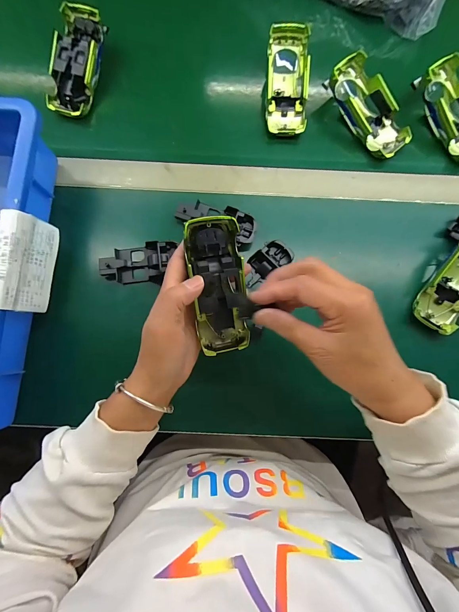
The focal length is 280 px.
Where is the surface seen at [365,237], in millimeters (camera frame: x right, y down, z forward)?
(178, -90, 372)

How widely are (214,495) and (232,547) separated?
0.08 meters

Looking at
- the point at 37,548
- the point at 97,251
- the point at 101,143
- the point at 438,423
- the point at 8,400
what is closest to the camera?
the point at 438,423

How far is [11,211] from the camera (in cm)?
28.4

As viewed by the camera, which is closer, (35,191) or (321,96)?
(35,191)

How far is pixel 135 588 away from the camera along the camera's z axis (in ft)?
0.57

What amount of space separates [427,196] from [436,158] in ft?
0.26

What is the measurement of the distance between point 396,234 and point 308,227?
0.390 feet

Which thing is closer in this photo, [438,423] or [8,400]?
[438,423]

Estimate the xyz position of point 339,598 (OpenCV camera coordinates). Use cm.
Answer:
(6.7, 17.8, 17.2)

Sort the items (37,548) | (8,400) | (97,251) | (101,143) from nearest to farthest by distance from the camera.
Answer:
(37,548) < (8,400) < (97,251) < (101,143)

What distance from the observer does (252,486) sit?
293 millimetres

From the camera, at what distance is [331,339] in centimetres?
21.9

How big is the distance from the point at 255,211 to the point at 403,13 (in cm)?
37.0

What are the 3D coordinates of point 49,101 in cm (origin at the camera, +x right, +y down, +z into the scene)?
(-24.4, -27.7, 38.4)

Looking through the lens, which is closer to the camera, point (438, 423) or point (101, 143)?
point (438, 423)

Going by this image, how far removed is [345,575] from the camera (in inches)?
7.35

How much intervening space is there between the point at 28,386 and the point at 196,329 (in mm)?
221

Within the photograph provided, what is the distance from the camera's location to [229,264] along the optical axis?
28.3cm

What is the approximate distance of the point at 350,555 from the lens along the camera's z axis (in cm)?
20.3

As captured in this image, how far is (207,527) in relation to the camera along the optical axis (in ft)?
0.72

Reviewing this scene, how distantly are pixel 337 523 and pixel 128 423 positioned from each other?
0.658 ft

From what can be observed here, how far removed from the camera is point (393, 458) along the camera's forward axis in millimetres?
242
